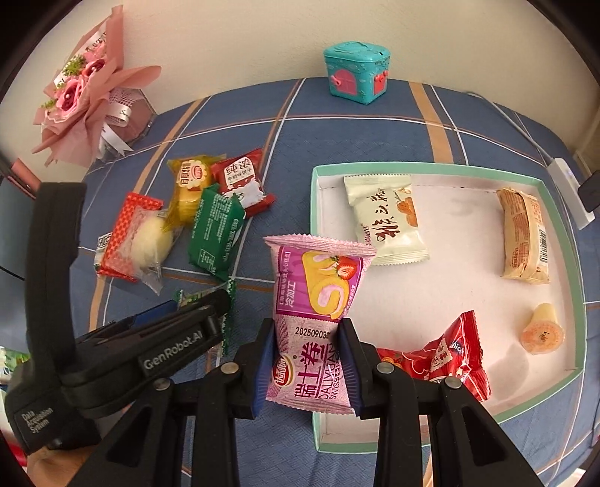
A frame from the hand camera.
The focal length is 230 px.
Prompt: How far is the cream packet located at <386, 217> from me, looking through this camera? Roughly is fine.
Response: Roughly 18 cm.

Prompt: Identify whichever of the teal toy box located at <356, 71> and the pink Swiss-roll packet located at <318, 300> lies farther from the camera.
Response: The teal toy box sits farther back.

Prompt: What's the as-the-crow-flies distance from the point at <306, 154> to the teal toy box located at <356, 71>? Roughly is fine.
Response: Estimated: 15 cm.

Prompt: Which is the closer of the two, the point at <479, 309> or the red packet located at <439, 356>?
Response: The red packet located at <439, 356> sits closer.

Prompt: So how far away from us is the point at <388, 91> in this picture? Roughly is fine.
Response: 28 cm or so.

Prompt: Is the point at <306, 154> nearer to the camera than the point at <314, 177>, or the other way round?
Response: Pretty sure it's the point at <314, 177>.

